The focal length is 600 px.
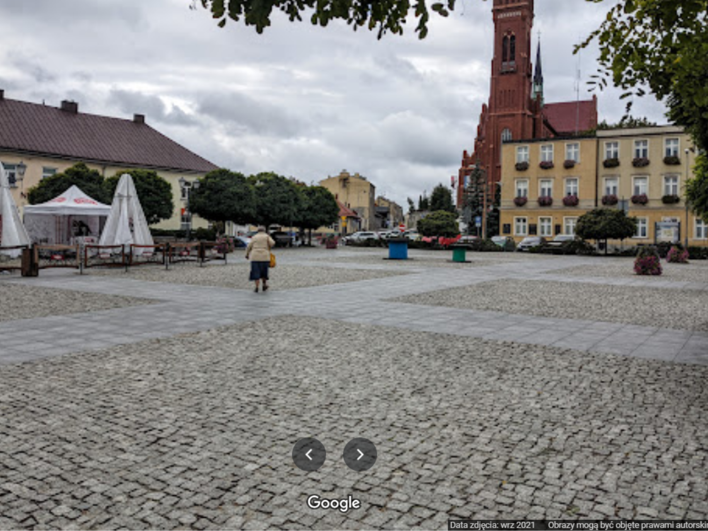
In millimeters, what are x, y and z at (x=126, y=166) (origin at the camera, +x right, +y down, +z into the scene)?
(-20621, -8931, 53626)

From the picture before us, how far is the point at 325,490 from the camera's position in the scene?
11.8ft

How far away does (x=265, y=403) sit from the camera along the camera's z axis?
207 inches

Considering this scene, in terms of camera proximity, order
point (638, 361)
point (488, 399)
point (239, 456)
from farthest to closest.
point (638, 361) > point (488, 399) > point (239, 456)

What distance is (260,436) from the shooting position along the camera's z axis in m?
4.45

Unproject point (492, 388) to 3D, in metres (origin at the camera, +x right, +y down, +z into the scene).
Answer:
(1.35, 1.20, 5.89)

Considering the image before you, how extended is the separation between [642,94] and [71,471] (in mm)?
7062

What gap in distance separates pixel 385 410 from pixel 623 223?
43.0 meters

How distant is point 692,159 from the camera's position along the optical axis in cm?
5470

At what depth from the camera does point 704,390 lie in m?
5.87

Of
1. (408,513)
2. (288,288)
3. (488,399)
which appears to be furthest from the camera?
(288,288)

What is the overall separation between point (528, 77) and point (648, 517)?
3306 inches

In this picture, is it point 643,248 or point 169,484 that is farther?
point 643,248

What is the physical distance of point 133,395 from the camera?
549 cm

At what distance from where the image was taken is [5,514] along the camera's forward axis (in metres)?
3.22

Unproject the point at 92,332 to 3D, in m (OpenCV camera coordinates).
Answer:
(-3.82, 0.98, 8.62)

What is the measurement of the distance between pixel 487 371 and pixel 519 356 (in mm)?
1017

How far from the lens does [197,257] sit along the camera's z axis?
2483 cm

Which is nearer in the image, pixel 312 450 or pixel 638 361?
pixel 312 450

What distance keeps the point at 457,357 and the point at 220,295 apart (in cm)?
753

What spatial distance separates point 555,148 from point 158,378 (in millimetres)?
60266

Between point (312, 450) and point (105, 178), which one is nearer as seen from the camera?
point (312, 450)

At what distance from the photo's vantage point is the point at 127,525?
314 centimetres
